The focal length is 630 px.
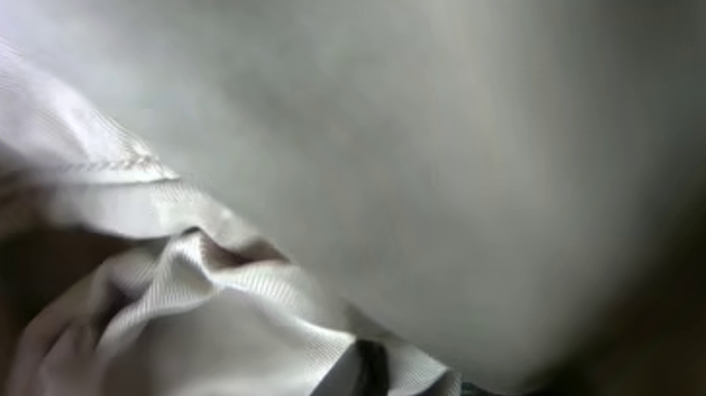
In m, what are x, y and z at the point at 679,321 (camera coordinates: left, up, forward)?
(-0.043, -0.016, 0.080)

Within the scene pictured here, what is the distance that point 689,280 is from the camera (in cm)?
7.9

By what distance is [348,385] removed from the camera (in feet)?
0.259

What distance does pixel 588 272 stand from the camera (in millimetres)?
83

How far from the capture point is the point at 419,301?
0.097 metres

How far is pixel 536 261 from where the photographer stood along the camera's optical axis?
0.085 meters

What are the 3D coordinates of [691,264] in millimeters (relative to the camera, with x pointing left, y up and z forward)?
(-44, -9, 78)

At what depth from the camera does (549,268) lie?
85 mm

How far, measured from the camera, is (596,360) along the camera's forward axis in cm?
8.5

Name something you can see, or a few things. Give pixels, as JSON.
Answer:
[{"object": "pale cloth", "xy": [196, 32]}]

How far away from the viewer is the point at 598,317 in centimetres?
8.4
